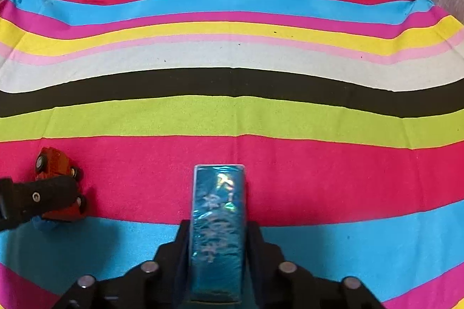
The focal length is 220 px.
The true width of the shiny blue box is one inch.
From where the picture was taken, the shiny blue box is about four inches away.
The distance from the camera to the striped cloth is seven inches.
